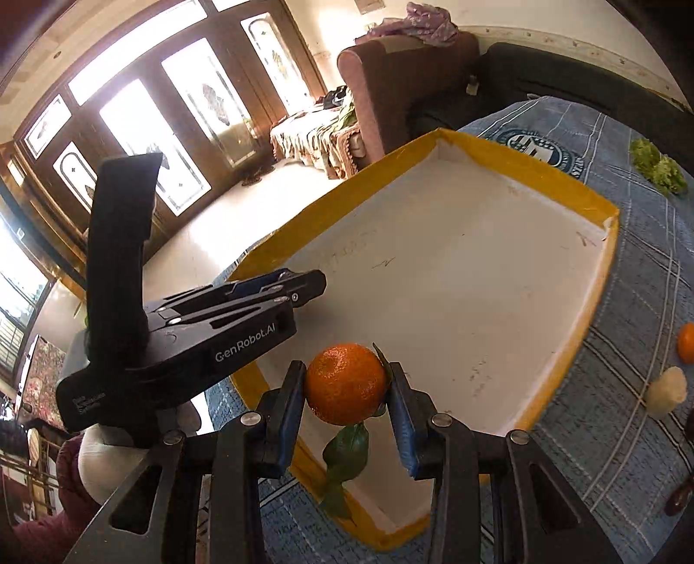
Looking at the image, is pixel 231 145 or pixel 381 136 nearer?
pixel 381 136

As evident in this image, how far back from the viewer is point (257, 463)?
0.062 m

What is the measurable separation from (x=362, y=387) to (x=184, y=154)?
3.018m

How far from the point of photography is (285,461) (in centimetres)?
6.7

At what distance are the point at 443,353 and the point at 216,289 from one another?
164 mm

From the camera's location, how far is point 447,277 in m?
0.195

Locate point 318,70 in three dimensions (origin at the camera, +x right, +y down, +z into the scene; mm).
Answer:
(-291, -2678, 2254)

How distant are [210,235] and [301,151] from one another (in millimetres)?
1072

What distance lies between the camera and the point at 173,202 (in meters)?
2.333

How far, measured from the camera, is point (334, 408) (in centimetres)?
9.7

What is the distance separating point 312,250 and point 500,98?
1.504 meters

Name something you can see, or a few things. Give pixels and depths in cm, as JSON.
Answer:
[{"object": "orange mandarin", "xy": [347, 384], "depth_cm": 9.8}]

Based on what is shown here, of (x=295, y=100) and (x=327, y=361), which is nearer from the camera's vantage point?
(x=327, y=361)

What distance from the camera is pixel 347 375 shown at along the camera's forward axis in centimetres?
10.0

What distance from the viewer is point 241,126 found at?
2.287m

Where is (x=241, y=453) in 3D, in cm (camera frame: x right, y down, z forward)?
(-2.8, 4.2, 6.0)

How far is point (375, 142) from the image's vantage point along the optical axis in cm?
121.2
